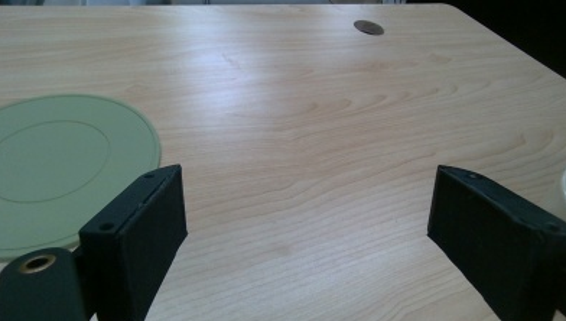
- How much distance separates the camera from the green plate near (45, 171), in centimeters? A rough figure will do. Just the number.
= 23
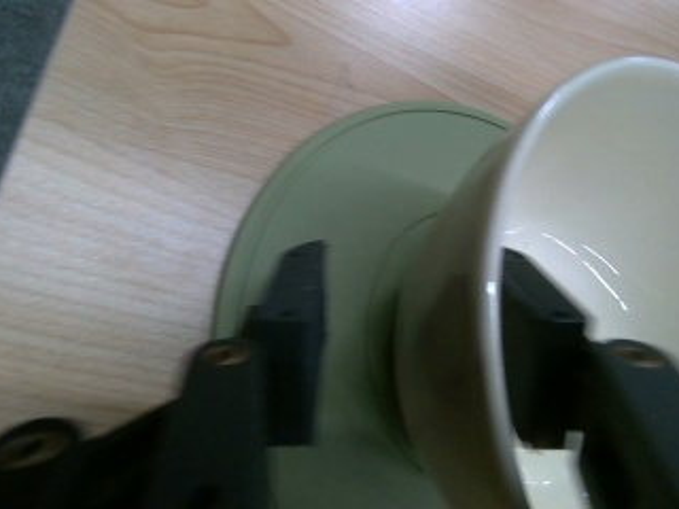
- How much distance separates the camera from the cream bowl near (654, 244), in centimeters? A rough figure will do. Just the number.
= 13
